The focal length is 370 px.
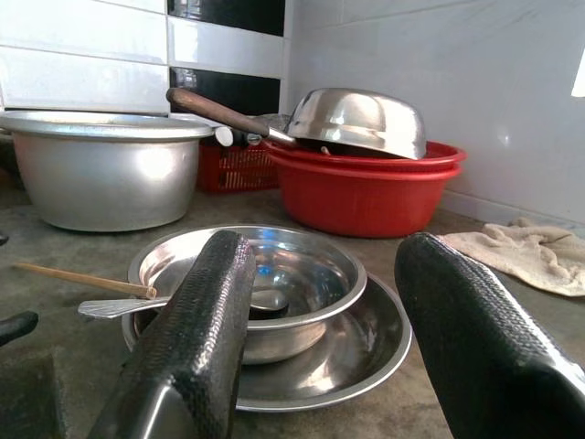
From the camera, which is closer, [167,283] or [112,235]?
[167,283]

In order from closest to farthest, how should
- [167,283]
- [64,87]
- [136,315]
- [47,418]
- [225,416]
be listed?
1. [225,416]
2. [47,418]
3. [136,315]
4. [167,283]
5. [64,87]

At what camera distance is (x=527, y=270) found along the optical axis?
40.5 cm

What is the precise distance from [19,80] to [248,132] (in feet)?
1.67

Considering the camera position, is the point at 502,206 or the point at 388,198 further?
the point at 502,206

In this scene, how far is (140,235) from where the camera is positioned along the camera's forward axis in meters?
0.44

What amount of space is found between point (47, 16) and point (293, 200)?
548 millimetres

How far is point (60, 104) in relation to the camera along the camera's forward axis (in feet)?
2.23

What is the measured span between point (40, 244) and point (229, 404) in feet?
1.36

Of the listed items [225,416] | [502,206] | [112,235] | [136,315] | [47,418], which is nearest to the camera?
[225,416]

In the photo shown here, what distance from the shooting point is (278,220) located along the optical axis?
0.53m

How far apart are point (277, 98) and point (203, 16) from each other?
0.814ft

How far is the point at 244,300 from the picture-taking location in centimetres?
8.0

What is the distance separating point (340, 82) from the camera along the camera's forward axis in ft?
2.62

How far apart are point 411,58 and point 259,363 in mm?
618

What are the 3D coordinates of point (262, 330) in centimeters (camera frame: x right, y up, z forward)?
(-1.6, -5.9, 19.1)

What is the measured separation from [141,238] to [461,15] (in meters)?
0.57

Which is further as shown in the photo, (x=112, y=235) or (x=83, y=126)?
(x=112, y=235)

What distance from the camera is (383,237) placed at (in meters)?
0.48

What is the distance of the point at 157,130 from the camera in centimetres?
39.2

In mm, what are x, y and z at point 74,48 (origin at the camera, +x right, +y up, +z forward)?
(-396, 304, 670)

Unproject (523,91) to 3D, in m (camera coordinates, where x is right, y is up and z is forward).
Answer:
(0.324, 0.174, 0.521)

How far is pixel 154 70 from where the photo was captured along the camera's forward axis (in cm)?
75.7
